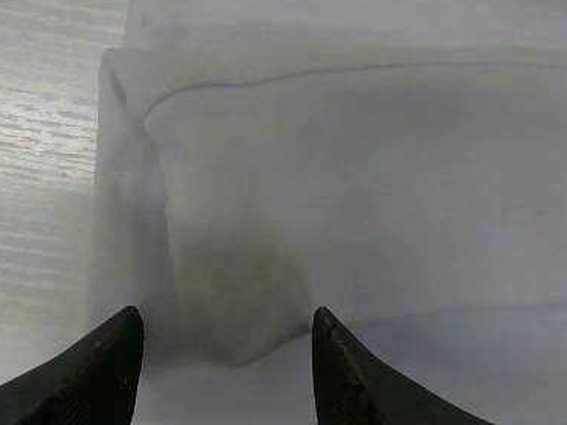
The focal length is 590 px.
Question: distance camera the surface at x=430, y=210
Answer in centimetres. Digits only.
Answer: 18.5

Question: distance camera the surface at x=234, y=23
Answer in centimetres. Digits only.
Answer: 16.7

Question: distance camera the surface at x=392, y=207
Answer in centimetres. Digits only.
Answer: 18.4

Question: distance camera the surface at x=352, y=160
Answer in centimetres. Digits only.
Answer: 17.8

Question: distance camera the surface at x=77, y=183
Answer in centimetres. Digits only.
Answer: 16.4

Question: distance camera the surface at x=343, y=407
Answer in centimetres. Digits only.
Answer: 9.9

